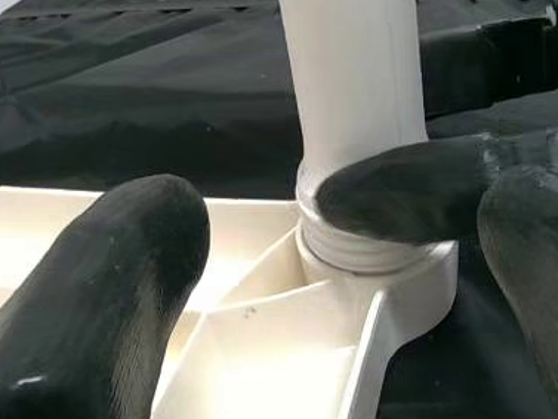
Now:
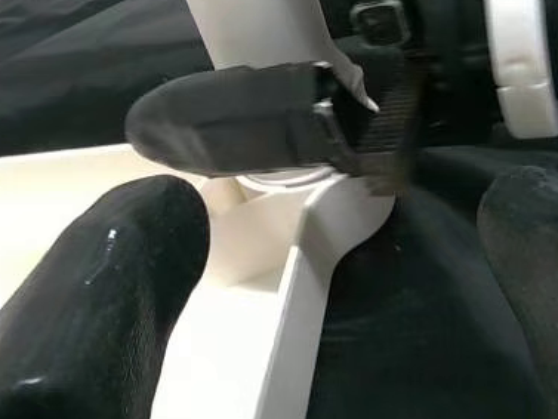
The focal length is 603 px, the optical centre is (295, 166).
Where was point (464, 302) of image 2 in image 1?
[514, 410]
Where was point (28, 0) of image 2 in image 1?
[71, 24]
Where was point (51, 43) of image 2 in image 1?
[95, 73]
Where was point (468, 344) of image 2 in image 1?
out of view
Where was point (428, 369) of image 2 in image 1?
out of view
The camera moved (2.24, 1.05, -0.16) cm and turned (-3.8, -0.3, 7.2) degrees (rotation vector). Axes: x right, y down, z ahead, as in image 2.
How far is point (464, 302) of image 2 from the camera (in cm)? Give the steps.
Same point in image 1: (514, 410)
Lens distortion: small
Corrected for the turn = (514, 410) rotated by (3.8, 0.3, -7.2) degrees = (538, 337)
Shift in x = 538 - 464 = 74 px
Pixels from centre = 538 - 295 = 243 px
Depth = (focal length * move right - pixels from centre * move ahead) / shift = (603 * 2.24 - 243 * (-0.16)) / 74 = (1350.72 - (-38.88)) / 74 = 1389.6 / 74 = 18.8 cm
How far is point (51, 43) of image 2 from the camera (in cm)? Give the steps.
Same point in image 1: (95, 73)
Lens distortion: small
Corrected for the turn = (95, 73) rotated by (3.8, 0.3, -7.2) degrees = (84, 58)
Shift in x = 84 - 51 = 33 px
Pixels from centre = 84 - 295 = -211 px
Depth = (focal length * move right - pixels from centre * move ahead) / shift = (603 * 2.24 - (-211) * (-0.16)) / 33 = (1350.72 - 33.76) / 33 = 1316.96 / 33 = 39.9 cm
